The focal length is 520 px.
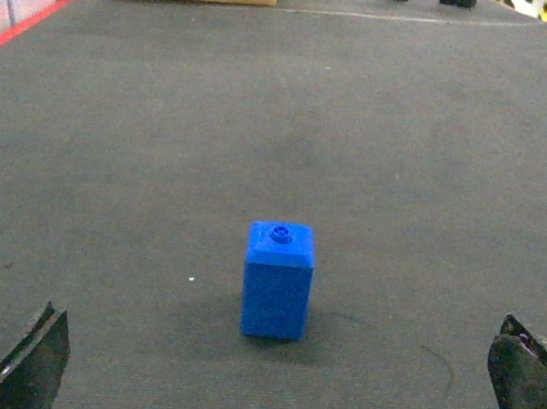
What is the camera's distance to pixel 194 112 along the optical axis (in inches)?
28.41

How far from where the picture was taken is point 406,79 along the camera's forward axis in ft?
3.03

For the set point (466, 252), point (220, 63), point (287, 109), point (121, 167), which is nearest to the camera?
point (466, 252)

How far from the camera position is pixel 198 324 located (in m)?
0.38

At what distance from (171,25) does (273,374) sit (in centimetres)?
98.2

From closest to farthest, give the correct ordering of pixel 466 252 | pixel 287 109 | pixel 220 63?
pixel 466 252
pixel 287 109
pixel 220 63

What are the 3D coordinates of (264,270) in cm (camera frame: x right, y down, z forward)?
(-0.6, 4.3, 33.8)

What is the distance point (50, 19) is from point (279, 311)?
1046mm

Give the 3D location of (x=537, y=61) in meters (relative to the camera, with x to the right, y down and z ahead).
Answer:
(0.540, -0.296, 1.090)

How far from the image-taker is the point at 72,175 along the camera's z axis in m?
0.55

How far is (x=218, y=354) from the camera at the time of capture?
35.5cm

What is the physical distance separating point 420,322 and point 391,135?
0.36 m

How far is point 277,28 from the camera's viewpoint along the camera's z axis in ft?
3.84

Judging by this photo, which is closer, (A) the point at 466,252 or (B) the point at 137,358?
(B) the point at 137,358

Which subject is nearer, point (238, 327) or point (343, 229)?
point (238, 327)

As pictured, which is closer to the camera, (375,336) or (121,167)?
(375,336)

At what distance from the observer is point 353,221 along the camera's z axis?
1.676 feet

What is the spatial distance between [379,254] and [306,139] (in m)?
0.24

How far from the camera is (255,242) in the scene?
1.144ft

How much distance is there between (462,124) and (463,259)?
1.135ft

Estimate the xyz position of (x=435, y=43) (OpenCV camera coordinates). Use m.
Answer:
(0.355, -0.357, 1.155)

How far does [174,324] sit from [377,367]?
14.5 cm

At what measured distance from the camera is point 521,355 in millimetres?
96
